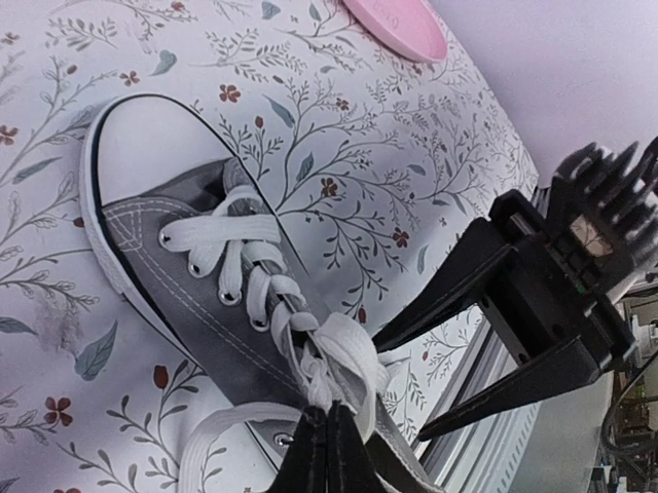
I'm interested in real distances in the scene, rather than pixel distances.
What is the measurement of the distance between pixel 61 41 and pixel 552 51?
0.708m

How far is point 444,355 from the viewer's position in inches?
10.50

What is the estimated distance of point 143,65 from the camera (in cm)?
18.3

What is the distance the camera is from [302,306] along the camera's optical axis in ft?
0.424

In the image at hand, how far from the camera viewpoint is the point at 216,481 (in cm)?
14.3

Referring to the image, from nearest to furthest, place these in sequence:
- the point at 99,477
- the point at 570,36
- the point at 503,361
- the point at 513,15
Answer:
the point at 99,477, the point at 503,361, the point at 570,36, the point at 513,15

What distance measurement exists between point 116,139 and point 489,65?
0.677 metres

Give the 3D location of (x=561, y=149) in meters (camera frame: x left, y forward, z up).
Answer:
(-0.469, 0.575, 0.184)

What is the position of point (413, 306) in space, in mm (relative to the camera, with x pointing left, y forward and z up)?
(-38, 149, -28)

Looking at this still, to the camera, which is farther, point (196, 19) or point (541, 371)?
point (196, 19)

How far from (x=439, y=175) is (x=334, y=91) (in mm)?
137

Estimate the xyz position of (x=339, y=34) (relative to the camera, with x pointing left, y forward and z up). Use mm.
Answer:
(-14, 318, 214)

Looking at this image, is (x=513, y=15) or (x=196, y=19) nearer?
(x=196, y=19)

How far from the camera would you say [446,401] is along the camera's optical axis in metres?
0.254

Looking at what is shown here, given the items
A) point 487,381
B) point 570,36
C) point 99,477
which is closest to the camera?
point 99,477

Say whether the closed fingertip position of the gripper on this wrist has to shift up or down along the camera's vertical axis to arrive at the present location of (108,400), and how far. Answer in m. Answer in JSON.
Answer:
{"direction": "down", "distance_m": 0.020}

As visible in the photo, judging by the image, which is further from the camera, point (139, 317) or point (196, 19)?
point (196, 19)

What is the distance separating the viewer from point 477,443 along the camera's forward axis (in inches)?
10.32

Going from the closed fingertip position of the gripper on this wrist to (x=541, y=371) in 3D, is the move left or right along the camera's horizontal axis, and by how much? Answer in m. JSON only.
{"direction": "right", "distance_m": 0.087}

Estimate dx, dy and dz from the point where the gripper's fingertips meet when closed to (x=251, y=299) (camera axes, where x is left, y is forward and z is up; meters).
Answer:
(0.028, 0.034, 0.030)

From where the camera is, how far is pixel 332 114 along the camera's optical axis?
27.1 cm

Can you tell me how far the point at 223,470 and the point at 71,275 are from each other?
0.398 ft

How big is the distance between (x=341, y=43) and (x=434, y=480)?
40.2 centimetres

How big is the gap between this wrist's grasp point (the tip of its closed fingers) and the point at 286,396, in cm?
3.9

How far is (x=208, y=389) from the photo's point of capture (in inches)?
6.21

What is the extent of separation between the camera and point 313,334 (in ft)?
0.392

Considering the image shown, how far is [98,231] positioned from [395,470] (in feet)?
0.545
